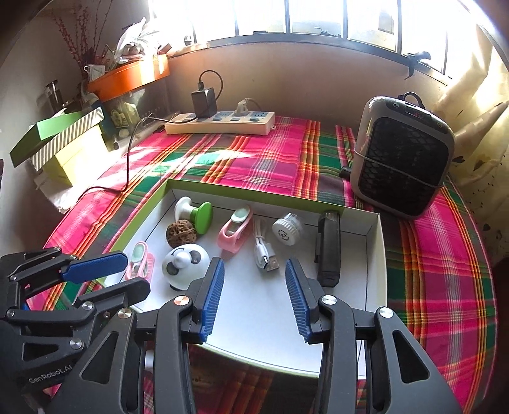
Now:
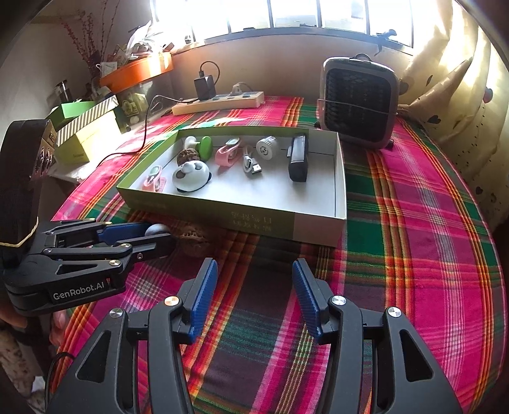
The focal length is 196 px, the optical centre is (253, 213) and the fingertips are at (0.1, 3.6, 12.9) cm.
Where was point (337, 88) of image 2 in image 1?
[383, 144]
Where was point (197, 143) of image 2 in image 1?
[193, 210]
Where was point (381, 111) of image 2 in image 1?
[430, 184]
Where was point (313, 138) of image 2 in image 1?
[347, 218]
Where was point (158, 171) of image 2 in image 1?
[143, 254]
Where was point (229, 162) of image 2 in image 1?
[236, 247]
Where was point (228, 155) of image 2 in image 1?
[234, 240]
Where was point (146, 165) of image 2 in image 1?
[129, 234]
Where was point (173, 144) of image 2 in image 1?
[161, 199]
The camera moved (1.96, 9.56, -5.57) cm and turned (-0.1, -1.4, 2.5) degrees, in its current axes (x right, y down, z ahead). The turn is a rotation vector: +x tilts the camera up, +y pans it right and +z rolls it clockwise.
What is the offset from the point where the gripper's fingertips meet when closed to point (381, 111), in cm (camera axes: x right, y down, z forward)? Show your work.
Match in image 1: (430, 184)
Lens distortion: too large to triangulate
Depth by eye ~ 19.4 cm
Right of the camera ~ 17.1 cm
Down from the camera ~ -13.6 cm
From the fingertips = (right, down, depth) - fingertips = (17.1, -13.6, 19.4) - (0.1, 3.6, 12.9) = (17.0, -17.2, 6.5) cm
Between the fingers? no
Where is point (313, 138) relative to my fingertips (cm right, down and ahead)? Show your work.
Match in image 1: (347, 218)
Lens distortion: too large to triangulate
Depth by eye ~ 22.9 cm
Right of the camera ~ 7.7 cm
Down from the camera ~ -9.7 cm
From the fingertips = (right, down, depth) - fingertips = (7.7, -9.7, 22.9) - (0.1, 3.6, 12.9) = (7.6, -13.3, 10.0) cm
Between the fingers? no
